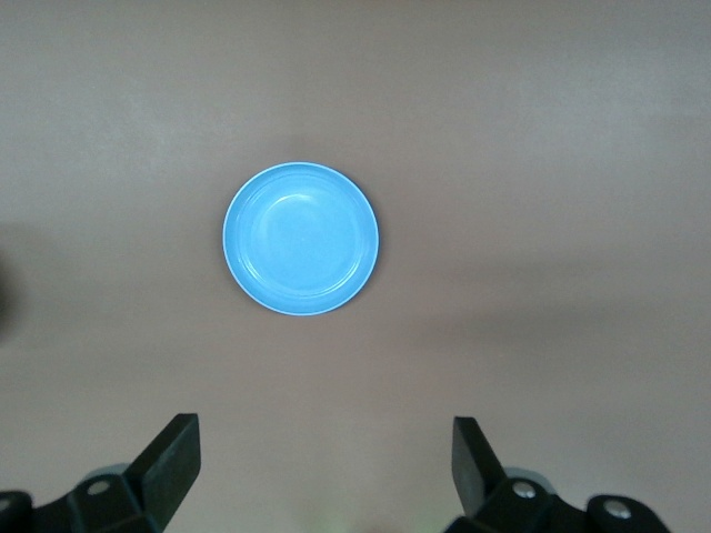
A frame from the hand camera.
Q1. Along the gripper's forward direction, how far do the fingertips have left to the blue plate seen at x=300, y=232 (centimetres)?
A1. 41 cm

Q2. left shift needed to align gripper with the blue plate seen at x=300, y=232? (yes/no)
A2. Yes

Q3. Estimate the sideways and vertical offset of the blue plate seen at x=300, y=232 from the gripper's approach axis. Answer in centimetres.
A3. 6 cm to the left and 6 cm up

